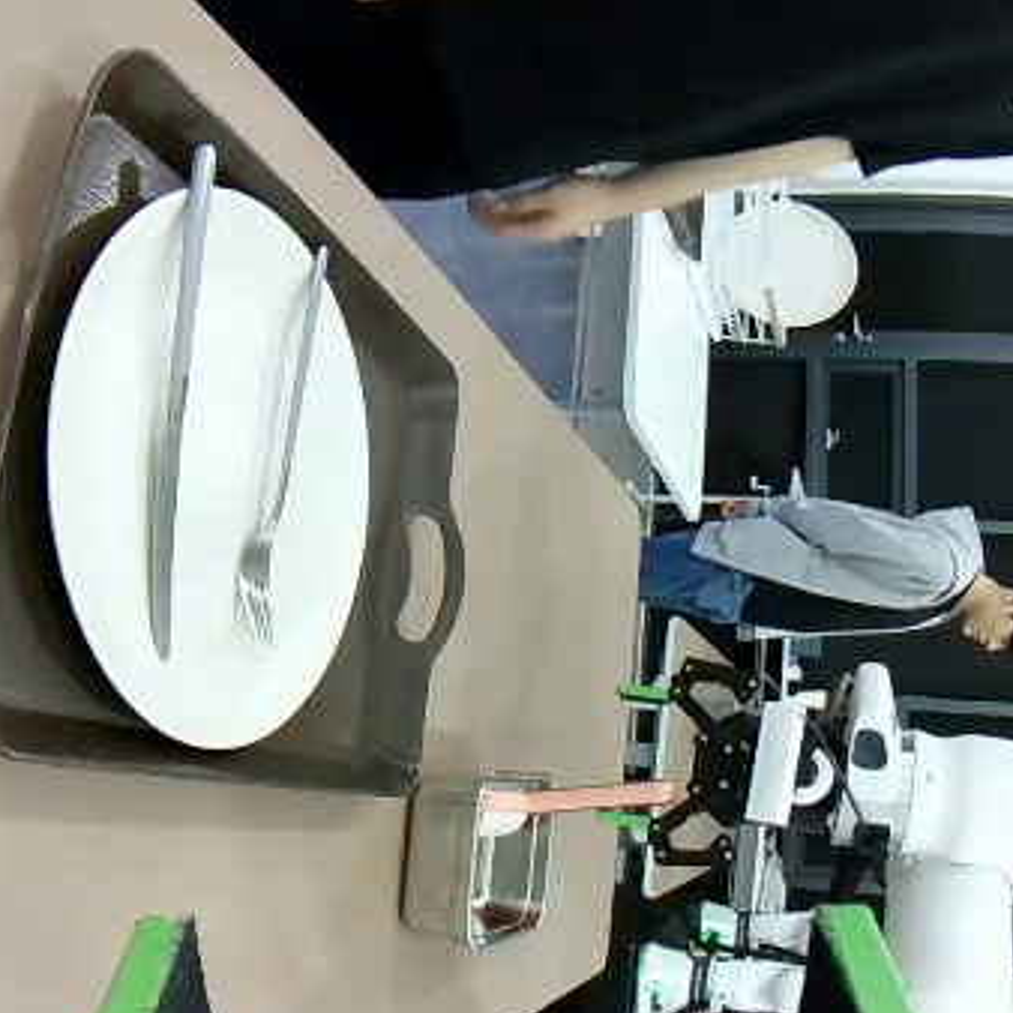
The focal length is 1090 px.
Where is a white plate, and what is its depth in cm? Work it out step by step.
Pixel: (226, 693)
Endpoints: (208, 223), (208, 747)
Size in the image = 747 - 223 = 524 px
True size ≈ 23.8 cm
Depth = focal length * true size / size in the image = 1090 * 23.8 / 524 = 49.5 cm
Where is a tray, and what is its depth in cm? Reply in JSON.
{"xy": [46, 702], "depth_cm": 40.4}
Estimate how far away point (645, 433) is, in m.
1.568
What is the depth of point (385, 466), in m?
0.668
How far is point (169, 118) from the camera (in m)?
0.415
